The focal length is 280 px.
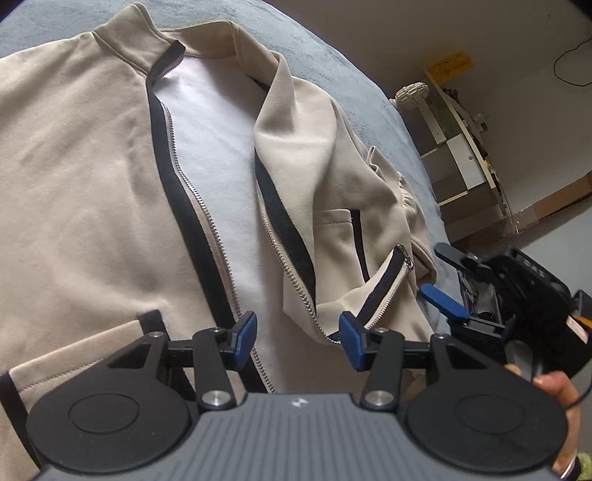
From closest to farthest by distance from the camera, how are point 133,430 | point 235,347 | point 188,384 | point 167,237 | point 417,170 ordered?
1. point 133,430
2. point 235,347
3. point 188,384
4. point 167,237
5. point 417,170

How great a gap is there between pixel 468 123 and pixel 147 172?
1.584m

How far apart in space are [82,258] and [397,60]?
1.685 m

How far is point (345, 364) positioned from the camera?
0.232m

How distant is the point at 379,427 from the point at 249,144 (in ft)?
0.757

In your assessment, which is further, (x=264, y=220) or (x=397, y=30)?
(x=397, y=30)

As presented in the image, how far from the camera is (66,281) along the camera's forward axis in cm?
10.5

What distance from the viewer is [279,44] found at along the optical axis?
380 mm

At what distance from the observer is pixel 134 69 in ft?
0.528

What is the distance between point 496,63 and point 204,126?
1939 mm

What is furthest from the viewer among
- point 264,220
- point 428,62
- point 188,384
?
point 428,62

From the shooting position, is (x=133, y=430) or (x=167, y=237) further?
(x=167, y=237)

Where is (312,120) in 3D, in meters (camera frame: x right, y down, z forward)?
(0.016, -0.154, 0.291)

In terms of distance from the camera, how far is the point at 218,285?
0.553 feet

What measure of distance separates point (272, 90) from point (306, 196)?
0.442 feet

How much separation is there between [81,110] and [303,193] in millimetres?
192

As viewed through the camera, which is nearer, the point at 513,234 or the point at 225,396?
the point at 225,396

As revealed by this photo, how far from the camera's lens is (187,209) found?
0.164 m

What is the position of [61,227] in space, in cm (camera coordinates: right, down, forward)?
(-12.7, -1.5, 10.7)

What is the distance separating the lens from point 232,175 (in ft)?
0.680

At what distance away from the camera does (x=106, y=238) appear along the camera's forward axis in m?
0.126

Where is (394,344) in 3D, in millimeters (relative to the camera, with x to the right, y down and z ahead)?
(34, 31, 90)

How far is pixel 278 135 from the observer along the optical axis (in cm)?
25.0
